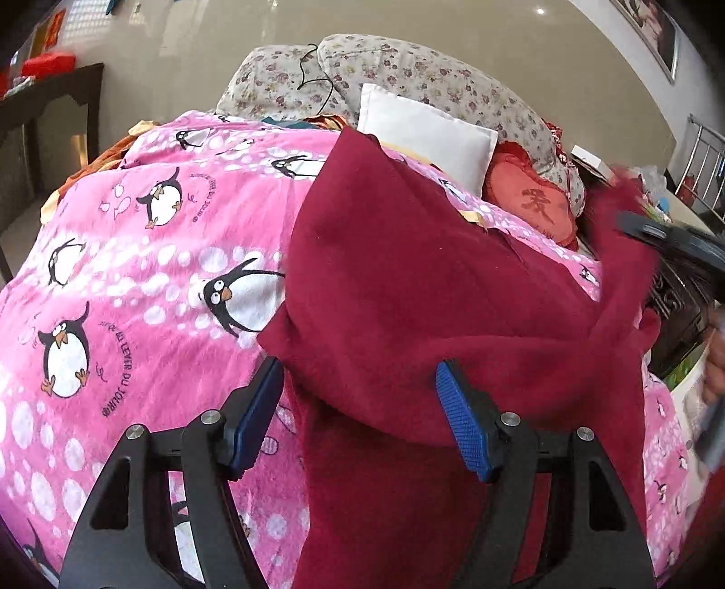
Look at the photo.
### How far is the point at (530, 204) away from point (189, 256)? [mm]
855

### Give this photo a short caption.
Dark red cloth over a penguin-print bed

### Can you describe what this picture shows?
A dark red garment or cloth is being handled by grippers over a bed covered with pink penguin-print fabric, with cushions and a floral headboard behind it.

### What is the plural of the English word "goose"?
Geese

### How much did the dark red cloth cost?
I can't tell from the photo.

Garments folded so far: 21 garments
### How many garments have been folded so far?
21 garments

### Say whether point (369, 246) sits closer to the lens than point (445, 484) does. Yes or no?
No

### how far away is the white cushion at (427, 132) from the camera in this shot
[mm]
604

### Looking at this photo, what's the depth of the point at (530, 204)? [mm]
687

